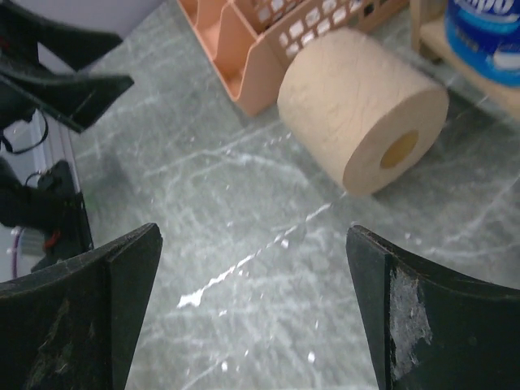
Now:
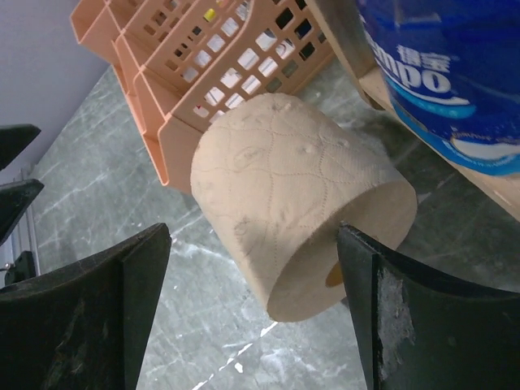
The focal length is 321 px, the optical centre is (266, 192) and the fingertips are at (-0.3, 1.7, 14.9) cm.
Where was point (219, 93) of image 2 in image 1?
[300, 28]
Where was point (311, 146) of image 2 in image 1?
[386, 62]
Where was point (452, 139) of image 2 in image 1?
[496, 52]
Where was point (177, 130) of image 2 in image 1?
[263, 51]
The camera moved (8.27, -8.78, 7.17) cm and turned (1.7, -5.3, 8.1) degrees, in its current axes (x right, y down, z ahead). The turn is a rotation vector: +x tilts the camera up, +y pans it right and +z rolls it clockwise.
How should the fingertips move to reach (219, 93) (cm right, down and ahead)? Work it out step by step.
Match in image 1: (300, 28)
Lens distortion: small
Corrected for the turn = (300, 28) rotated by (-1.7, 5.3, -8.1) degrees = (307, 33)
Shift in x = 307 − 219 = 88 px
Pixels from centre = 307 − 266 = 41 px
Depth = (focal length × move right − pixels from centre × move ahead) / shift = (321 × 8.27 − 41 × 7.17) / 88 = (2654.67 − 293.97) / 88 = 2360.7 / 88 = 26.8 cm
Right of the camera = (x − centre x) × depth / focal length = (219 − 266) × 26.8 / 321 = -3.9 cm
Down from the camera = (y − centre y) × depth / focal length = (93 − 192) × 26.8 / 321 = -8.3 cm
Offset = (right, down, depth) − fingertips = (-3.9, -8.3, 26.8) − (-0.3, 1.7, 14.9) = (-3.6, -10.0, 11.9) cm
If I closed now, would that point be between the fingertips? no
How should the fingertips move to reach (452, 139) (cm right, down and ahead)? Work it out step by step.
Match in image 1: (496, 52)
Lens distortion: small
Corrected for the turn = (496, 52) rotated by (-1.7, 5.3, -8.1) degrees = (517, 19)
Shift in y = 19 − 139 = -120 px
Pixels from centre = 19 − 192 = -173 px
Depth = (focal length × move down − pixels from centre × move ahead) / shift = (321 × (-8.78) − (-173) × 7.17) / (-120) = (-2818.38 − (-1240.41)) / (-120) = -1577.97 / (-120) = 13.1 cm
Right of the camera ≈ 7.7 cm
Down from the camera ≈ -2.2 cm
Offset = (right, down, depth) − fingertips = (7.7, -2.2, 13.1) − (-0.3, 1.7, 14.9) = (8.0, -3.9, -1.8) cm
If I closed now, would that point be between the fingertips? no
